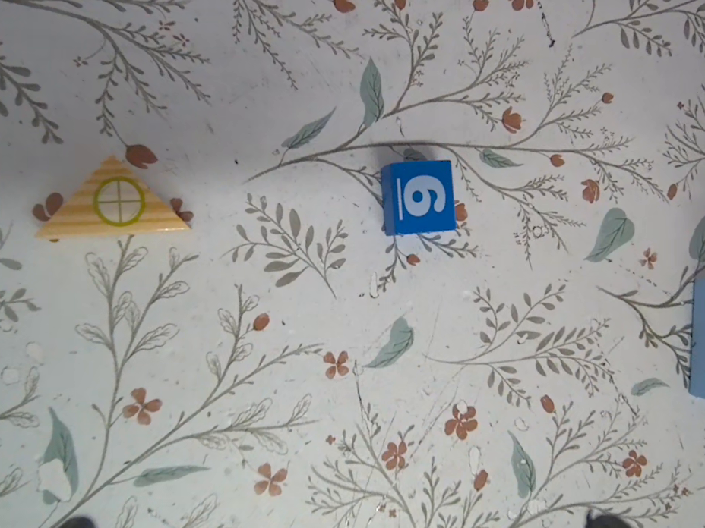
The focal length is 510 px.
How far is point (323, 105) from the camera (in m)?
0.233
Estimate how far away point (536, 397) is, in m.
0.259
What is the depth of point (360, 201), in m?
0.237
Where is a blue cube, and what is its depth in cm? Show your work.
Position in the image: (418, 204)
Opposite edges: (382, 199), (453, 195)
Span in pixels = √((453 − 382)² + (199 − 195)²) = 71 px
True span ≈ 3.3 cm
Distance = focal length × true span ÷ span in pixels = 510 × 3.3 ÷ 71 = 23.7 cm
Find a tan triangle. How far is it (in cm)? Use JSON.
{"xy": [80, 219], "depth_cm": 19.5}
